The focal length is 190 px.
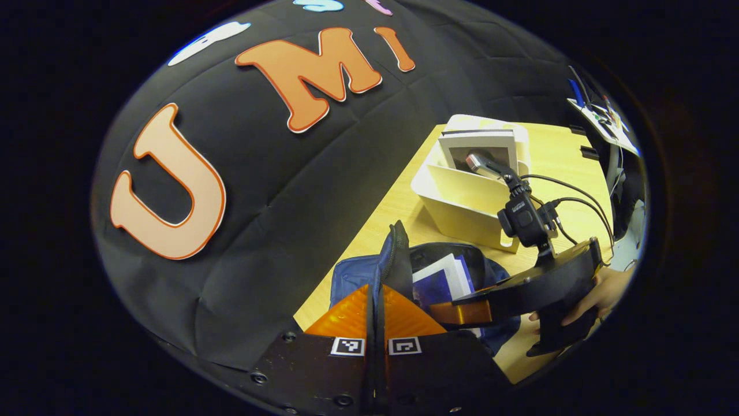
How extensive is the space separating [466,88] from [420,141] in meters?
0.50

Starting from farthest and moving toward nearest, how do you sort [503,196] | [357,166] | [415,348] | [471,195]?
[357,166] > [471,195] > [503,196] > [415,348]

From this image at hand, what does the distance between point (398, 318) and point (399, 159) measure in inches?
25.66

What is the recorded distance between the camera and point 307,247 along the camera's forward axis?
0.48 meters

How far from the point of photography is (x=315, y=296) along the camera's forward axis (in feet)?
1.80

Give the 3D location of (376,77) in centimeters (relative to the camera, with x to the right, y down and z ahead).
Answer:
(2.2, -47.1, 42.6)

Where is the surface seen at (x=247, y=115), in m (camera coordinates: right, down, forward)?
(-0.230, -0.208, 0.248)

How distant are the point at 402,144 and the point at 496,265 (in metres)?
0.55

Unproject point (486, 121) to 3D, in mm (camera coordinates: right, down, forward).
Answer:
(370, -324, 427)

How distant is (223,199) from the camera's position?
276mm

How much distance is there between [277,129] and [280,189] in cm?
14.7

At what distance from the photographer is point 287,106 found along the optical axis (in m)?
0.30

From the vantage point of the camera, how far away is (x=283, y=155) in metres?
0.34

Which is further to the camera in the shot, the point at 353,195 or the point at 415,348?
the point at 353,195

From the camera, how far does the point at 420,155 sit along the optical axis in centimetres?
70.4

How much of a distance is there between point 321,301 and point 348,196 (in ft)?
1.30

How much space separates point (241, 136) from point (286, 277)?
0.42 m

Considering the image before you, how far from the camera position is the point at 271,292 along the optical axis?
1.405 feet

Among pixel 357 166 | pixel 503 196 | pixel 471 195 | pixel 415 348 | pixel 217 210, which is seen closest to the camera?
pixel 415 348

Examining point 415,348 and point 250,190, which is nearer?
point 415,348

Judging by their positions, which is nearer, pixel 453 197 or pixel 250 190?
pixel 250 190

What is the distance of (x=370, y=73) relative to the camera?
403 mm

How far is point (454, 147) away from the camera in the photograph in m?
0.34
